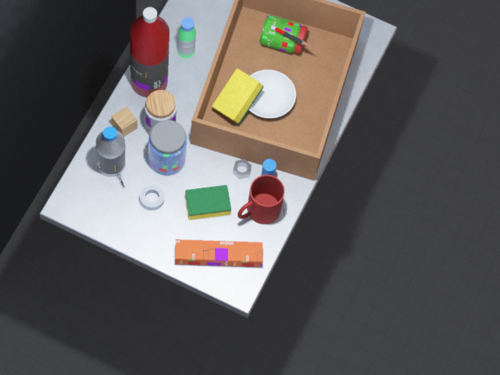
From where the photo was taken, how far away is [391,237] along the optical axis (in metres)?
4.20

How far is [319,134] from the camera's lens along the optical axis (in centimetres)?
362.5

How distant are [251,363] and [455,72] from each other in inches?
41.48

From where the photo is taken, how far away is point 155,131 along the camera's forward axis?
3.47 meters

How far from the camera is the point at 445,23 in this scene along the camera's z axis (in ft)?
14.74

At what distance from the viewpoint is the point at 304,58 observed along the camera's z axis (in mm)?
3706

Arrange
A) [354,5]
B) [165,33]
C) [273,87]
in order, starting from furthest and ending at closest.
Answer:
[354,5] > [273,87] > [165,33]

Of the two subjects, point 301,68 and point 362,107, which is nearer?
point 301,68

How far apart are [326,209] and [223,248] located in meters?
0.81

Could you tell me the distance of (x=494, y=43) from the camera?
4.47 meters

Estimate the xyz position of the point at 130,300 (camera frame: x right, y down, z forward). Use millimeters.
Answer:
(-313, 296, 4081)

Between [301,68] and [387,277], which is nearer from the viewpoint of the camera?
[301,68]

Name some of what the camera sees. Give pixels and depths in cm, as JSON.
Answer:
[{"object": "sponge", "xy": [208, 202], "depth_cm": 350.4}]

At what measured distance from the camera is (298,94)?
3.67 m

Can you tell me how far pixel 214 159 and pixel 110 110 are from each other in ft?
0.89

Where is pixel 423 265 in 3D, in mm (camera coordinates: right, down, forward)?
(464, 209, 4176)

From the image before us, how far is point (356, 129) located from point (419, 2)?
0.46m

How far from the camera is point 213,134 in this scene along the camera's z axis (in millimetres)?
3519
